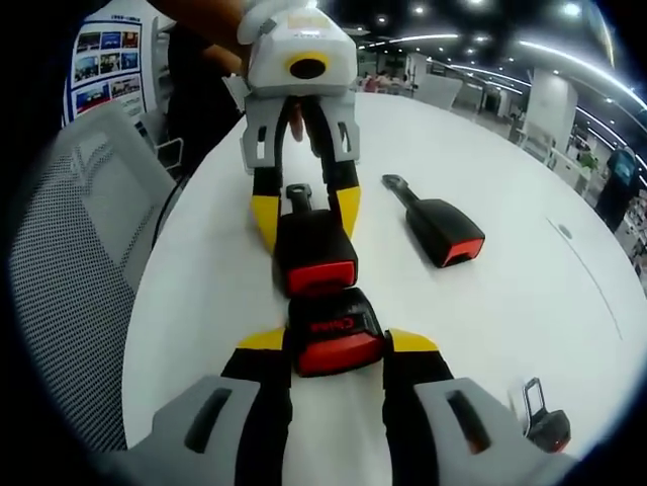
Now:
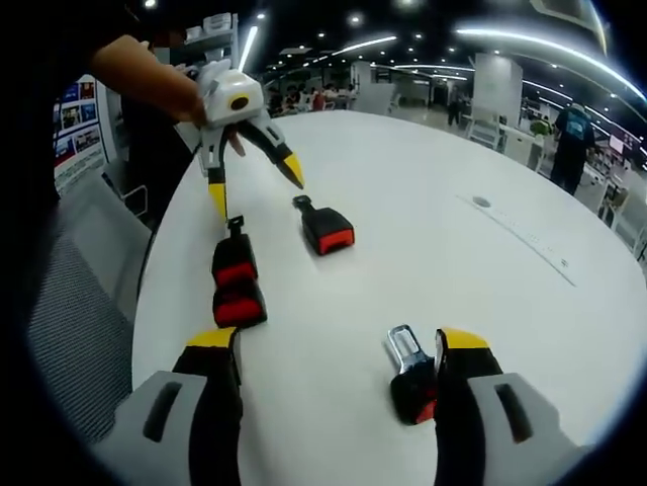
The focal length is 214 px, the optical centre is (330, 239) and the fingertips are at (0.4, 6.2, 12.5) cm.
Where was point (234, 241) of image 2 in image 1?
[310, 222]
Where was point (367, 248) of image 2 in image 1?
[487, 265]
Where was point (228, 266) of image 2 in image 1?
[311, 262]
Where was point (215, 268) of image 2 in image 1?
[284, 259]
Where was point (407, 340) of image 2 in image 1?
[535, 393]
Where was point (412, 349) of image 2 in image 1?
[540, 405]
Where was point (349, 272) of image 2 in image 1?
[473, 294]
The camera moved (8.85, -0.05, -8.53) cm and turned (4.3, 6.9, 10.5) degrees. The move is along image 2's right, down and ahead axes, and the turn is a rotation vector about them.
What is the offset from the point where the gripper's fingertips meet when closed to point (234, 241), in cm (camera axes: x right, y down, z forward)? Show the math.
Same point in image 1: (310, 222)
Lens distortion: too large to triangulate
Estimated depth ≈ 24.6 cm
Right of the camera ≈ -11.9 cm
Down from the camera ≈ 0.2 cm
Offset = (right, down, depth) − fingertips = (-11.9, 0.2, 24.6) − (0.4, 6.2, 12.5) = (-12.3, -6.0, 12.1) cm
Is that point where the fingertips would close? no
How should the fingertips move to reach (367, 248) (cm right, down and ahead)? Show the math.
Same point in image 1: (487, 265)
Lens distortion: too large to triangulate
Estimated depth ≈ 27.0 cm
Right of the camera = (x − centre x) × depth / focal length = (367 − 330) × 27.0 / 214 = 4.7 cm
Down from the camera = (y − centre y) × depth / focal length = (248 − 239) × 27.0 / 214 = 1.1 cm
Offset = (right, down, depth) − fingertips = (4.7, 1.1, 27.0) − (0.4, 6.2, 12.5) = (4.3, -5.1, 14.5) cm
Is that point where the fingertips would close? no
